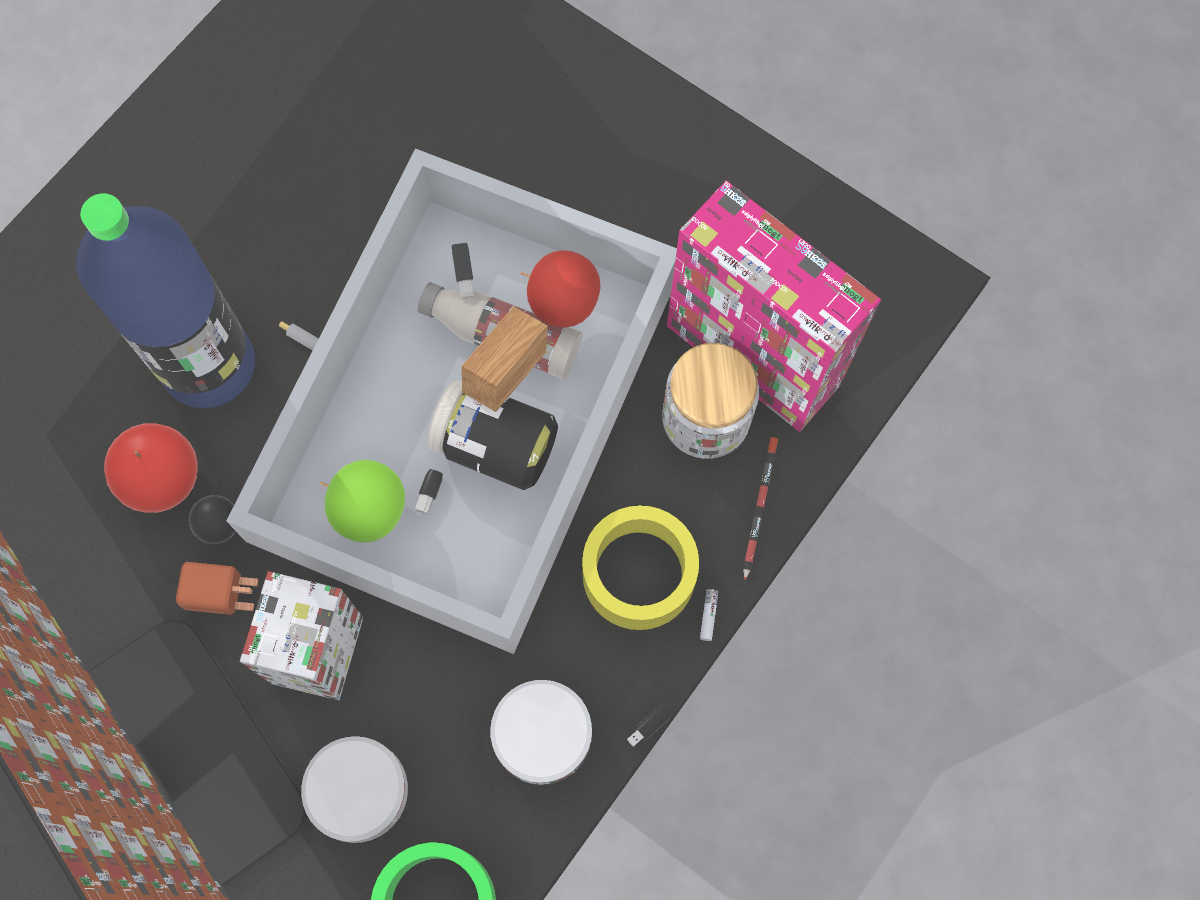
[request] I'm about to grab the can at (354, 789). How wide is it?
[reply] 0.09 m
[request] Need to know how long the jar at (493, 437) is before moving on.
[reply] 0.10 m
[request] What's the grasp width for the jar at (493, 437)?
[reply] 0.07 m
